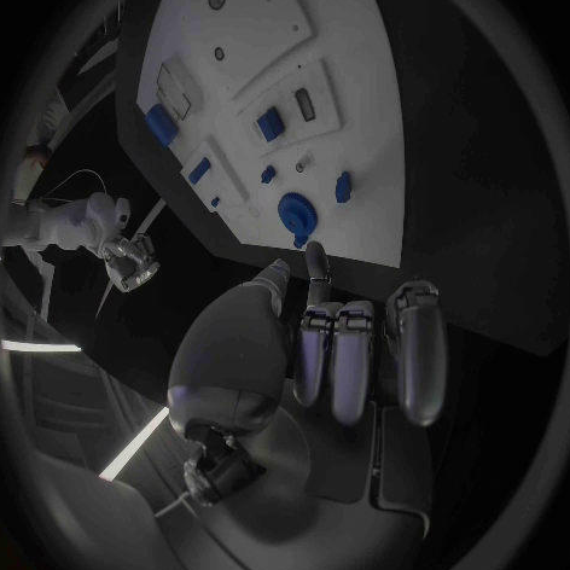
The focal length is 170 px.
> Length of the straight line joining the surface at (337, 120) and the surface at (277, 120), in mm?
Just about 58 millimetres.
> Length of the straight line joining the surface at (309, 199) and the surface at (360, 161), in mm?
Just about 87 millimetres.
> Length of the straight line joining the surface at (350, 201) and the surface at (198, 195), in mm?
Just about 323 millimetres.
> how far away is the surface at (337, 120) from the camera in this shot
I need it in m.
Estimated at 0.108 metres.
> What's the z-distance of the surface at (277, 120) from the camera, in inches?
Its depth is about 5.1 inches.
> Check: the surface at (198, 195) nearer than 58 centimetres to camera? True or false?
true
